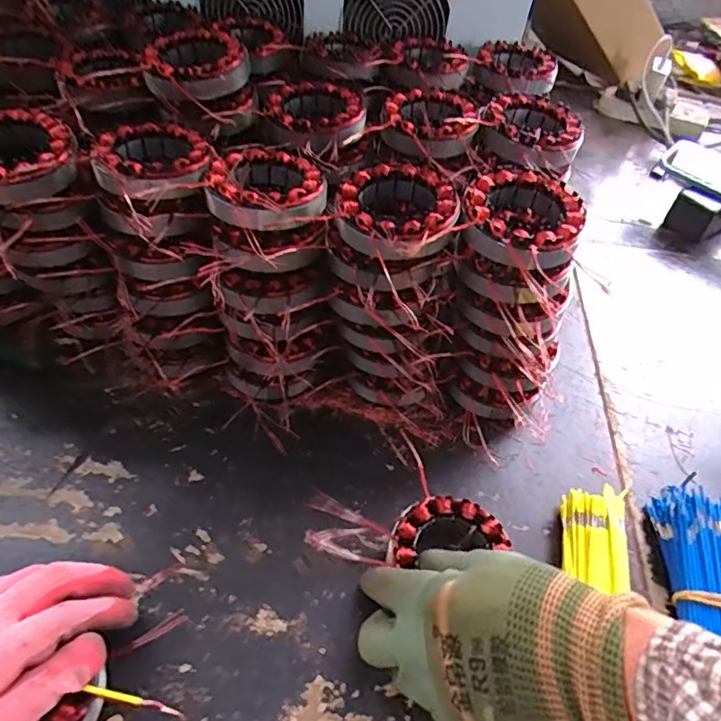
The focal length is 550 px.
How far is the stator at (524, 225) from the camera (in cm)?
39.8
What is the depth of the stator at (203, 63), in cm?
46.9
